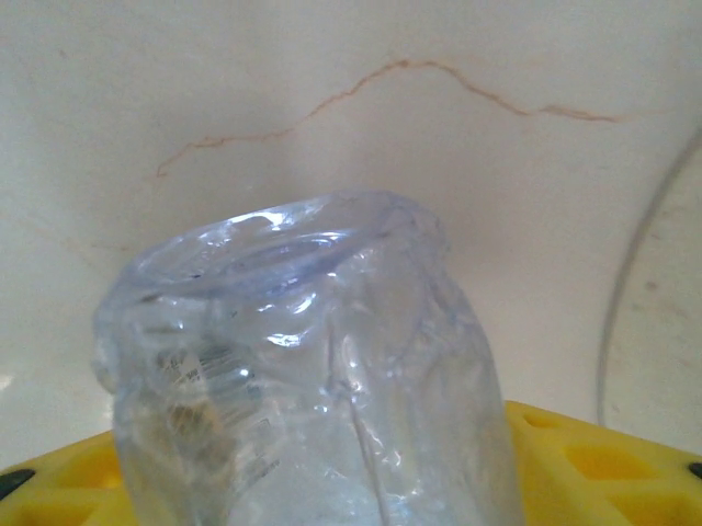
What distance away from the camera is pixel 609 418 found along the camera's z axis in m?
0.148

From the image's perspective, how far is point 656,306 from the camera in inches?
4.99

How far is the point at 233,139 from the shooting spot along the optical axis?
9.9 cm

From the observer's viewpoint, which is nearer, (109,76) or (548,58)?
(109,76)

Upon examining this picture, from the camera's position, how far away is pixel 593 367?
14.7 cm

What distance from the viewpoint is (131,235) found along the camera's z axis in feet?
0.321

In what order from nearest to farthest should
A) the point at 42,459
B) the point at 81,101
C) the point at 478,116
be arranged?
the point at 42,459, the point at 81,101, the point at 478,116

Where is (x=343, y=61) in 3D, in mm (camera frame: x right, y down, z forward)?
(-2, -47, 101)

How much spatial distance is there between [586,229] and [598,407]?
6.7cm

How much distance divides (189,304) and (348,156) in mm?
51

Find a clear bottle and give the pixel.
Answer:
[306,361]

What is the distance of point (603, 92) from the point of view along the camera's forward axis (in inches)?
4.80

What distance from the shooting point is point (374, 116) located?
0.348 feet

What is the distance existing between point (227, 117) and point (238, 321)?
4.7cm

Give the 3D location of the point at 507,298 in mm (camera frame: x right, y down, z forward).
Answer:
(47, 11, 131)

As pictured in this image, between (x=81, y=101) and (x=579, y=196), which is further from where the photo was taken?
(x=579, y=196)

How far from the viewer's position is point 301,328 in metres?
0.082

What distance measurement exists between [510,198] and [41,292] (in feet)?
0.395
